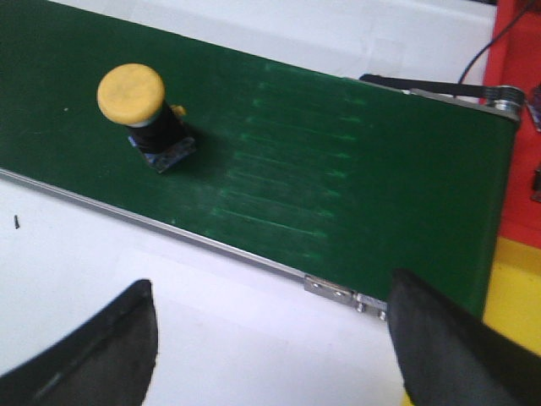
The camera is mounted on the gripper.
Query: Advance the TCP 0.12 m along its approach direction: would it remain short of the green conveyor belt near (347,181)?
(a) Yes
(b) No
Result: (a)
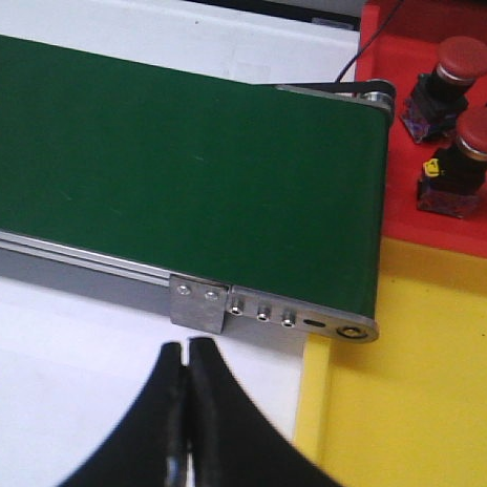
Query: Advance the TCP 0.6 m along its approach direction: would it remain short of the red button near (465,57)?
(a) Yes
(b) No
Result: (b)
